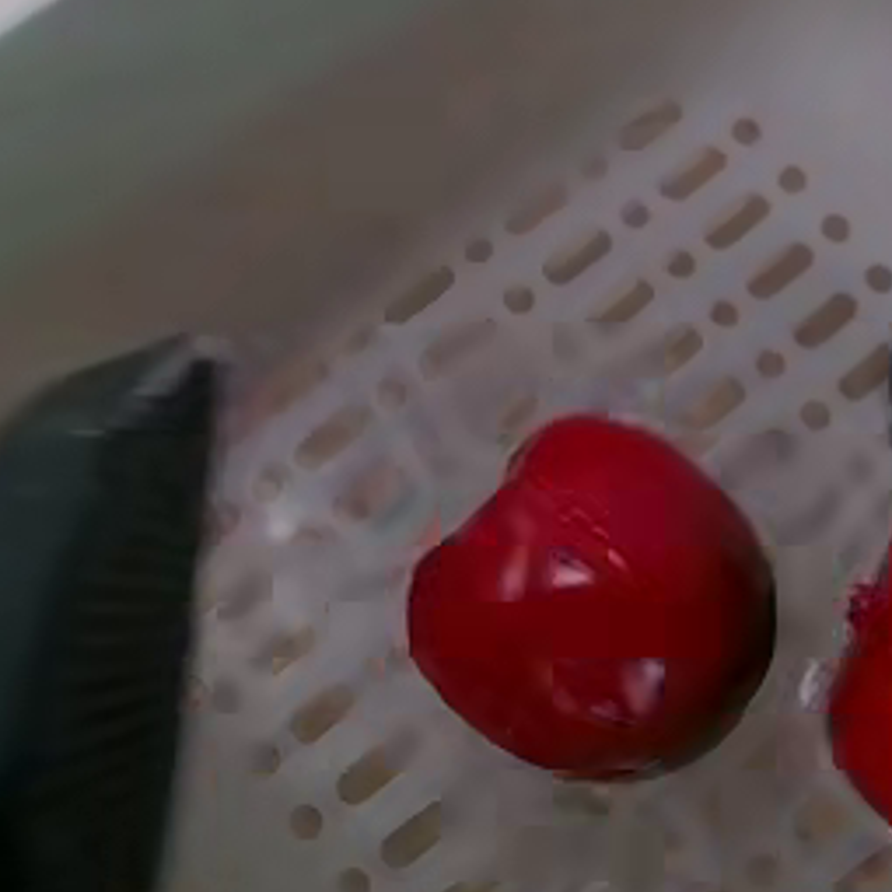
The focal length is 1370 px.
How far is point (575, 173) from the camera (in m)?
0.165
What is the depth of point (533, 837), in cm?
14.3
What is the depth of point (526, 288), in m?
0.162
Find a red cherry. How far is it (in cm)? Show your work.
Position in the image: (592, 617)
Edge pixels: (491, 738), (716, 484)
Span in pixels = sqrt((716 - 491)^2 + (738 - 484)^2) = 339 px
Physical span: about 3.2 cm
Distance = focal length * physical span / span in pixels = 1370 * 3.2 / 339 = 12.9 cm
